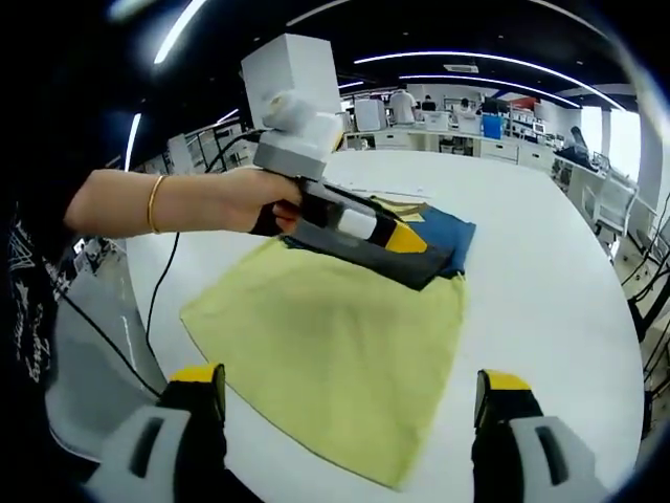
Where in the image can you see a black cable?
[156, 287]

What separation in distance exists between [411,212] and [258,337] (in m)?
0.342

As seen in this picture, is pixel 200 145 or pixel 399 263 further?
pixel 200 145

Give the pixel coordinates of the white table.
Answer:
(565, 293)

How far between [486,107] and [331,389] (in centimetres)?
573.9

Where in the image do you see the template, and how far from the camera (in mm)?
[402,192], 507 mm

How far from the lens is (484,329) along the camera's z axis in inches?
7.49

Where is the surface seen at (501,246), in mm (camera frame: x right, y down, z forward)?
(249, -32, 288)

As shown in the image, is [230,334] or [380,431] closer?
[380,431]

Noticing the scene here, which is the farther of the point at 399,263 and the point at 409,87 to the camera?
the point at 409,87

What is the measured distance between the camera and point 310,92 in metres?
1.917

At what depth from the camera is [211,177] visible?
0.493ft

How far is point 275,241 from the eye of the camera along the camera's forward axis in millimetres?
393

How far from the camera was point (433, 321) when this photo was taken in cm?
21.2

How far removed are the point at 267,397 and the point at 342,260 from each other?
0.692 ft

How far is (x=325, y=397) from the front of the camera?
16.8 cm

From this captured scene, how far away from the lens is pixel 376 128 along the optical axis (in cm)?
191.2

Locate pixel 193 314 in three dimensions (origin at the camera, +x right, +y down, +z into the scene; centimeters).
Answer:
(-23.4, 7.3, 27.3)

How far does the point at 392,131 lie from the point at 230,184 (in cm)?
223.5

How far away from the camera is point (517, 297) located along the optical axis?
0.686 feet

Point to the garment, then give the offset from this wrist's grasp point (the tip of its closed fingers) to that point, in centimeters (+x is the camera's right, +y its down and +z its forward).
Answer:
(434, 252), offset (11.5, -7.7, 16.6)
